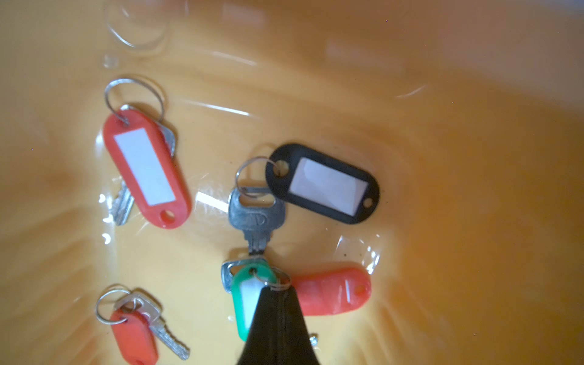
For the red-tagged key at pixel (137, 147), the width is 2.3 cm.
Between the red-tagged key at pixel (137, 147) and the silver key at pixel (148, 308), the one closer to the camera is the red-tagged key.
